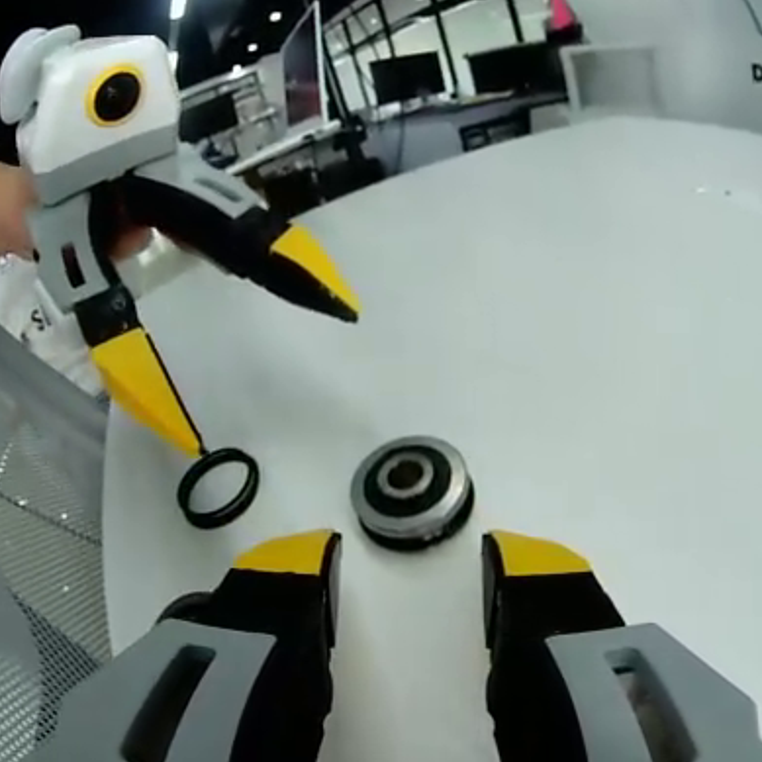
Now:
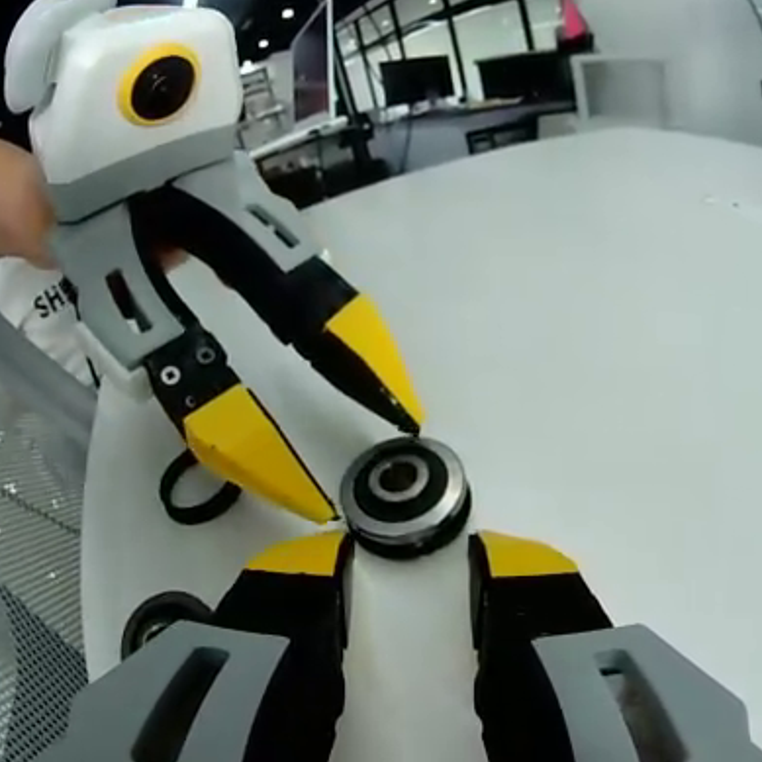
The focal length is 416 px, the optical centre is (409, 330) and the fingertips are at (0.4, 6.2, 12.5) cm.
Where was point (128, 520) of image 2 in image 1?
[146, 527]
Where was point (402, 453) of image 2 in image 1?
[408, 452]
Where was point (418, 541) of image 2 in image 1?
[424, 535]
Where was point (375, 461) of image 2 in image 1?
[383, 460]
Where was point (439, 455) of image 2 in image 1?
[443, 453]
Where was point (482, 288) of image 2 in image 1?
[479, 287]
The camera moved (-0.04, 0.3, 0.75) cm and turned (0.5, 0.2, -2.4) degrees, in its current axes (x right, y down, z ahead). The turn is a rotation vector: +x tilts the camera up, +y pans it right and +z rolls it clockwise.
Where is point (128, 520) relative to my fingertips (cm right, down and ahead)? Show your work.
Match in image 1: (146, 527)
Lens distortion: too large to triangulate
Estimated depth ≈ 14.9 cm
Right of the camera ≈ -13.3 cm
Down from the camera ≈ 9.0 cm
From the fingertips = (right, down, depth) − fingertips = (-13.3, 9.0, 14.9) − (0.4, 6.2, 12.5) = (-13.7, 2.8, 2.4) cm
Between the fingers? no
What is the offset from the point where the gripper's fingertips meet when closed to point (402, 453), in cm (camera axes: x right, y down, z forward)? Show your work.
Match in image 1: (408, 452)
Lens distortion: small
Without the rotation = (408, 452) rotated by (-0.5, -0.2, 2.4) degrees = (401, 456)
Parallax in y = 456 − 453 = 3 px, too small to triangulate
Estimated depth ≈ 13.7 cm
Right of the camera ≈ -0.2 cm
Down from the camera ≈ 4.2 cm
From the fingertips = (right, down, depth) − fingertips = (-0.2, 4.2, 13.7) − (0.4, 6.2, 12.5) = (-0.6, -2.0, 1.2) cm
Between the fingers? no
